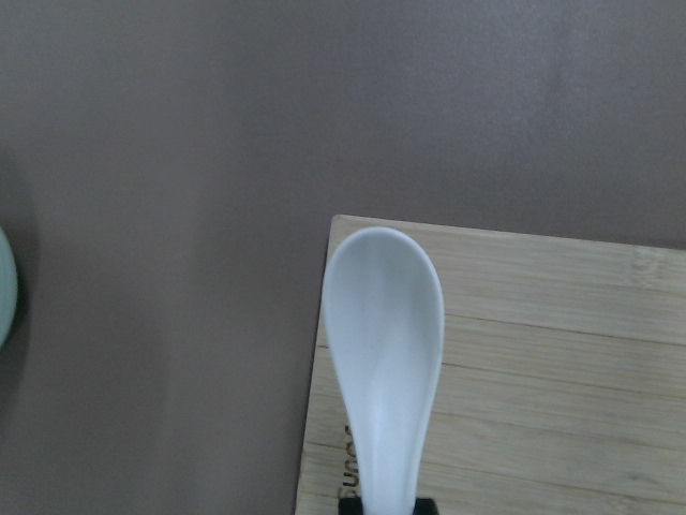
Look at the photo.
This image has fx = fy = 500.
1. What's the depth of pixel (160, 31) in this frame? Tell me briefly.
Pixel (160, 31) has a depth from the camera of 27.5 cm.
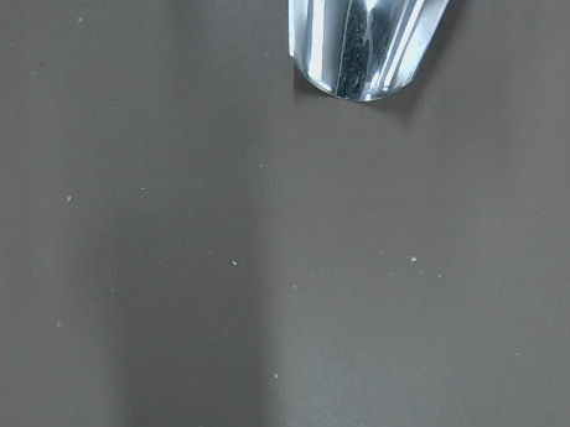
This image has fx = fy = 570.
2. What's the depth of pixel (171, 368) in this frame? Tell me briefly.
Pixel (171, 368) has a depth from the camera of 33.8 cm.
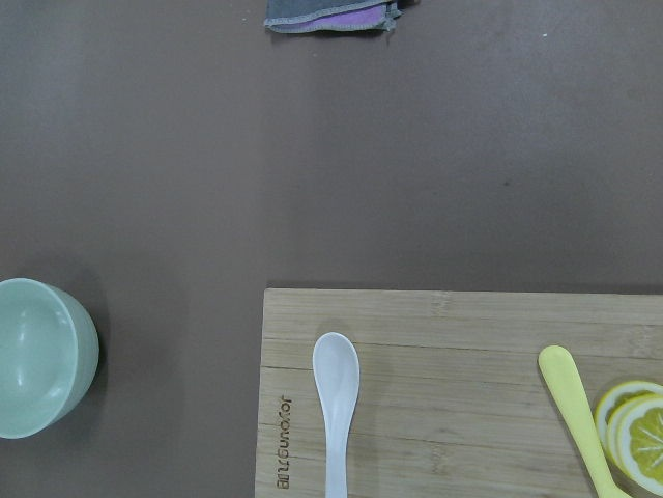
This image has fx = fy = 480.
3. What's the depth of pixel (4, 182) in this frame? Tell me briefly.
Pixel (4, 182) has a depth from the camera of 50.8 cm.
